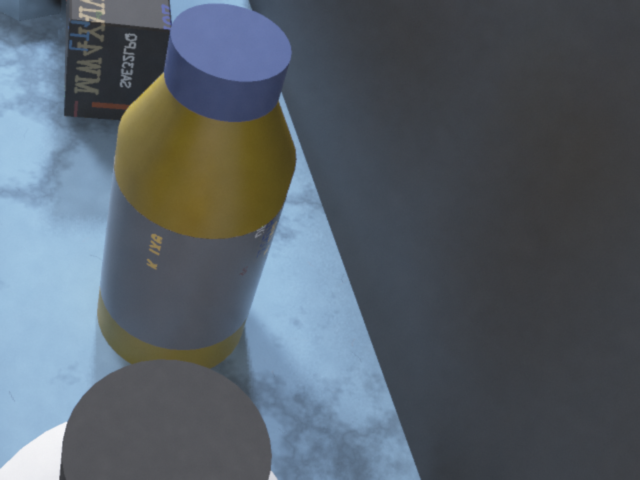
Query: Would you say the bottle located at (197, 190) sits under 100 mm away from the camera? Return a boolean.
Result: false
Query: Depth estimate for pixel (576, 118), please. Report lengths in millimetres. A rough figure will do.
Result: 209 mm
Query: Compute the depth of pixel (12, 357) in camera coordinates. Report lengths in millimetres. A rough figure will do.
Result: 284 mm
Query: Say the depth of pixel (284, 299). Report lengths in millimetres. A rough figure will do.
Result: 325 mm
Query: What's the distance from my viewpoint to pixel (245, 0) (millimetres)? A rough figure will do.
Result: 436 mm
